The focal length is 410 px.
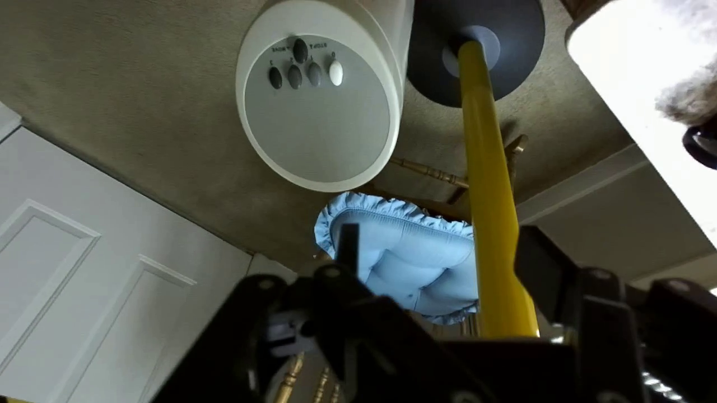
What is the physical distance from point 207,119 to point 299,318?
129.4cm

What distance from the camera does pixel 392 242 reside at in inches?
35.18

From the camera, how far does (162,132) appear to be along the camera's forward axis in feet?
4.412

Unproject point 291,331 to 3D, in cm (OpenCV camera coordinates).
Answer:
(-1.9, 3.5, 11.4)

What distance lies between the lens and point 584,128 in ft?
3.723

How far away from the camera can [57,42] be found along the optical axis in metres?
1.164

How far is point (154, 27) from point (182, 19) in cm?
9.1

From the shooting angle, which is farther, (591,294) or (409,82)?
(409,82)

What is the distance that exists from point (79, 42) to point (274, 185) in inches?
27.12

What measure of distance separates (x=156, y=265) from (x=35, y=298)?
343mm

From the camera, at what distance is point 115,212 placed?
142.7 centimetres

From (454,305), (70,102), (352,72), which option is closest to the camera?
(352,72)

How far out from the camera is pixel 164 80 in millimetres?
1211

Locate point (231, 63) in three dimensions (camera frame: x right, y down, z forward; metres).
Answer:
(-0.361, -0.391, 1.149)

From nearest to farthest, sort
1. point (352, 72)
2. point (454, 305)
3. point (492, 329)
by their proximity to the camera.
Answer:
1. point (352, 72)
2. point (492, 329)
3. point (454, 305)

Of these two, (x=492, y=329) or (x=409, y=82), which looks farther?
(x=409, y=82)

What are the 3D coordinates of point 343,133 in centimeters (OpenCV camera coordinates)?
(-1.5, -6.1, 36.1)

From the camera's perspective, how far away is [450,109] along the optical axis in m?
1.151

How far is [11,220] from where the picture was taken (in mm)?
1224

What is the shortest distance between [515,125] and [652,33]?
713 mm

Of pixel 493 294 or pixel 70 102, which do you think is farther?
pixel 70 102

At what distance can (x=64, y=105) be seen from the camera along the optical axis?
4.300ft

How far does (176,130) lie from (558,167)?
1202 millimetres
